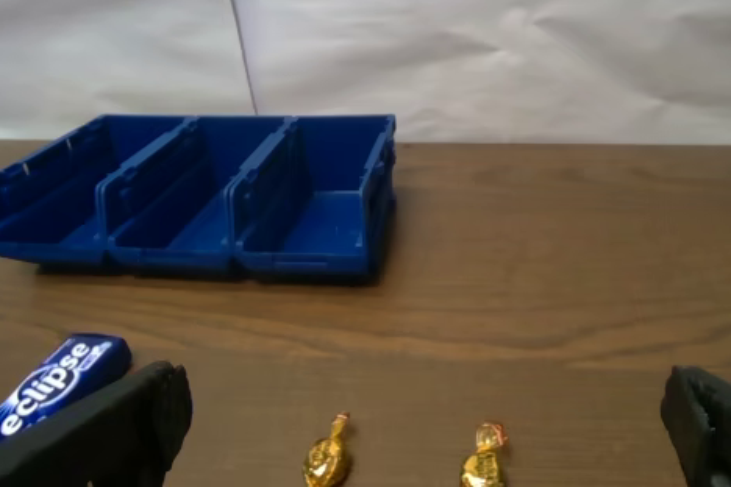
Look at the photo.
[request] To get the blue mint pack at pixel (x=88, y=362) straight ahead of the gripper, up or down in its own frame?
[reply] You'd move down.
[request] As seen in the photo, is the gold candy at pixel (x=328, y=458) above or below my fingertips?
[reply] The gold candy at pixel (x=328, y=458) appears below the fingertips in the photo.
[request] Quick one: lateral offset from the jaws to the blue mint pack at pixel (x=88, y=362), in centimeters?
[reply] Estimate: 20.3 centimeters to the left.
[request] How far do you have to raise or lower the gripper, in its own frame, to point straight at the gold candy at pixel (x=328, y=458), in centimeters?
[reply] Go 15.8 centimeters down.
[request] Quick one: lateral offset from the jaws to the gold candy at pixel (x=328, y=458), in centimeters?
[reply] Estimate: 5.4 centimeters to the left.
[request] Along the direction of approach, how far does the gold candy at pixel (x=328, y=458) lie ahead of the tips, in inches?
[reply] It's 3.7 inches.
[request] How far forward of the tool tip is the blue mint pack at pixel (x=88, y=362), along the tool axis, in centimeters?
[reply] Around 14.1 centimeters to go.
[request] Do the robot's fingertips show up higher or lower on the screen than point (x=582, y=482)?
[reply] In the photo, the robot's fingertips appear higher than point (x=582, y=482).
